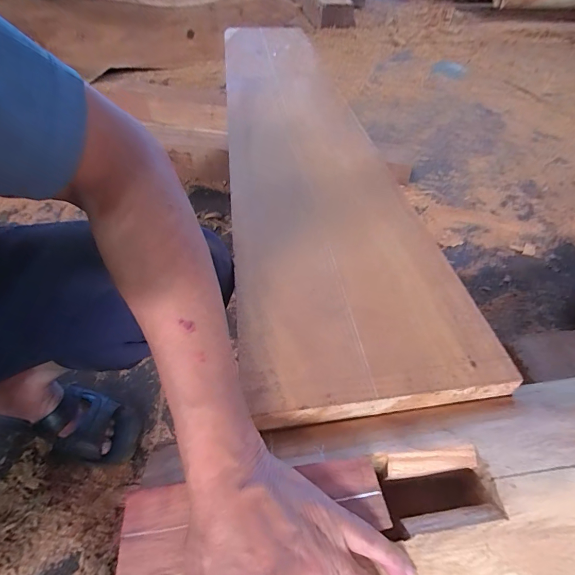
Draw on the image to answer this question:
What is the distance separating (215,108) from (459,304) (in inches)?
41.36

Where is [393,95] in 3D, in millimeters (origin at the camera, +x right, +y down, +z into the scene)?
(451, -817, 1584)

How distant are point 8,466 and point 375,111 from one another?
170.1 centimetres

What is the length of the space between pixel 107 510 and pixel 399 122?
1592 mm

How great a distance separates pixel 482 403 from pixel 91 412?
58.9cm

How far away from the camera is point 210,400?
0.247 m

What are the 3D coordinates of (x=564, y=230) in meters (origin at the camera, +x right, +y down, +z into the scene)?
(0.787, -0.163, 1.057)

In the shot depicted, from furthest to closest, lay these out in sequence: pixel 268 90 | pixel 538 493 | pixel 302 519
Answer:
pixel 268 90
pixel 538 493
pixel 302 519

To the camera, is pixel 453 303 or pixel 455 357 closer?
pixel 455 357

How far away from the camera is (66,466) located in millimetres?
598

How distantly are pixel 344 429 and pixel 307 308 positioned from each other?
12.6 cm

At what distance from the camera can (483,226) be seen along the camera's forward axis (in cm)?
105.5

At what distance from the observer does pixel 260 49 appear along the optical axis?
1022 millimetres

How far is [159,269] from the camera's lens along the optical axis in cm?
24.8

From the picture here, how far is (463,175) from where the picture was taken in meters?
1.254

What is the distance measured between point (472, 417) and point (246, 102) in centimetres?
72.8

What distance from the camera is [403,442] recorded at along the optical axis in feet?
0.999

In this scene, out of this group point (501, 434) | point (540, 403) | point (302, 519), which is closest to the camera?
point (302, 519)

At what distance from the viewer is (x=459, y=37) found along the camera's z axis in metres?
2.317

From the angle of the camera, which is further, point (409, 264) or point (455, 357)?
point (409, 264)

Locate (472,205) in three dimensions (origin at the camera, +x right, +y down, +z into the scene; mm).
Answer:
(565, -249, 1136)

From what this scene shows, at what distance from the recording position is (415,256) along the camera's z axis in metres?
0.452

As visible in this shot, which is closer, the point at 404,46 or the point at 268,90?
the point at 268,90
